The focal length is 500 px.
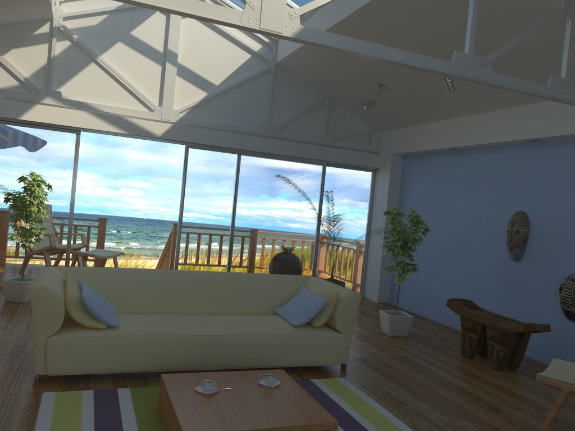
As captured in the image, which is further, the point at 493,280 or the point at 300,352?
the point at 493,280

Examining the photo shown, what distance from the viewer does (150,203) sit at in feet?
42.0

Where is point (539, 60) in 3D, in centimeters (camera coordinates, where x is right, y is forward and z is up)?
(218, 431, 134)

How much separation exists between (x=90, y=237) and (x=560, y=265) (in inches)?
417

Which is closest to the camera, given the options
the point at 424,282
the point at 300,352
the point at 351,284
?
the point at 300,352

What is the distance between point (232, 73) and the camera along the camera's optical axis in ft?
22.1

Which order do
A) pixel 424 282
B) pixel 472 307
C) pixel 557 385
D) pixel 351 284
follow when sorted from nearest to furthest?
pixel 557 385
pixel 472 307
pixel 424 282
pixel 351 284

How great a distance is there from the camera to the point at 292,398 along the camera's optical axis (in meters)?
2.83

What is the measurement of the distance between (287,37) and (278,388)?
6.66ft

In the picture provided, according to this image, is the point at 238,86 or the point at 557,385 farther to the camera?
the point at 238,86

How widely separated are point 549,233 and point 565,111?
1.18 metres

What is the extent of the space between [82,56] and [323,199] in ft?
12.2

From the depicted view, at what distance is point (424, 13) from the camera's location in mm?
4409

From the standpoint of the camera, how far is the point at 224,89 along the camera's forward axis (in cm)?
665

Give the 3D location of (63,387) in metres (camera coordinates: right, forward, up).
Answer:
(-1.44, 3.20, -1.11)

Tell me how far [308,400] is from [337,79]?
468 centimetres

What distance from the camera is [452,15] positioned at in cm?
427

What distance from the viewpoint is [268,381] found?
3.00 metres

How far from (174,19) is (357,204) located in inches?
143

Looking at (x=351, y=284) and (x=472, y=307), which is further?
(x=351, y=284)

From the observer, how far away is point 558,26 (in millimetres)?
3822

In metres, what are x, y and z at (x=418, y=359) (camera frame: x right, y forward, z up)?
(1.21, 4.60, -1.33)

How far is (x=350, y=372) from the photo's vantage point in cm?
405
